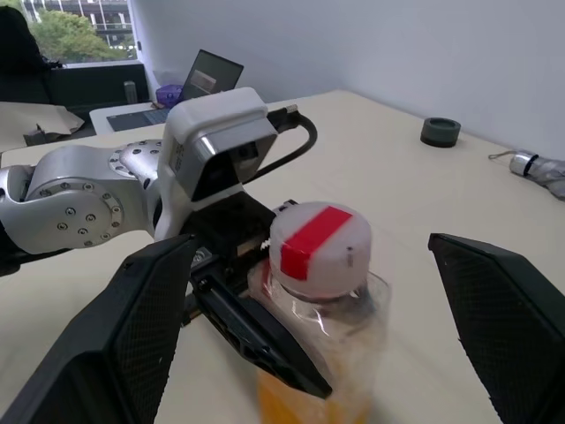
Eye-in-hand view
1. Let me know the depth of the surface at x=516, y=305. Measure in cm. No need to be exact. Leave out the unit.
7
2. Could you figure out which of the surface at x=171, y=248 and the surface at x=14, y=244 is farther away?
surface at x=14, y=244
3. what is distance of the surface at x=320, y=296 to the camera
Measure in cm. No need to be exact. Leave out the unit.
13
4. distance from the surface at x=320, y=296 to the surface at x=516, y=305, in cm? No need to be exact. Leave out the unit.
7
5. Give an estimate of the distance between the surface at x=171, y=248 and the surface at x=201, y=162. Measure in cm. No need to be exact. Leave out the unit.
6
